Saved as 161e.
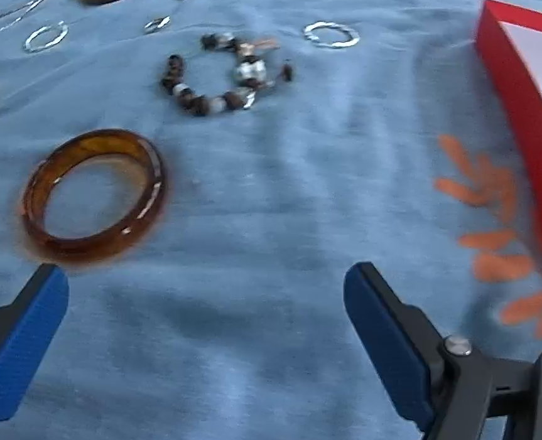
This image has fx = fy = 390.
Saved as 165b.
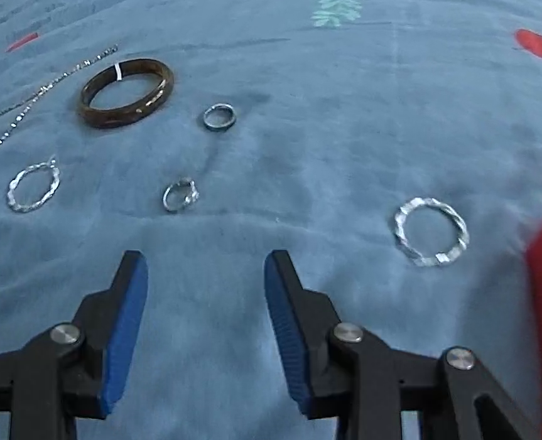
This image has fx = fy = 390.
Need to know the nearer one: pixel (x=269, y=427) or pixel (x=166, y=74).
Pixel (x=269, y=427).
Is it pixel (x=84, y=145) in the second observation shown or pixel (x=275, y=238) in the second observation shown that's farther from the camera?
Pixel (x=84, y=145) in the second observation shown.
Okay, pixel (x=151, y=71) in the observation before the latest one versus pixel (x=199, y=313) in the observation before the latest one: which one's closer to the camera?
Pixel (x=199, y=313) in the observation before the latest one.
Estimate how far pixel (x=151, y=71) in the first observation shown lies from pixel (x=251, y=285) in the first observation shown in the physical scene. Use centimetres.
15.5 centimeters.
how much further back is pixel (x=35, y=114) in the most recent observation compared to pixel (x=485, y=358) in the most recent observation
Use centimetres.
11.7 centimeters.
